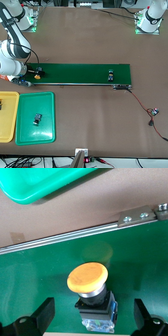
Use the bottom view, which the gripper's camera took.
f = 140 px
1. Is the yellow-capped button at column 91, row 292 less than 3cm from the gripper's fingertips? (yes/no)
No
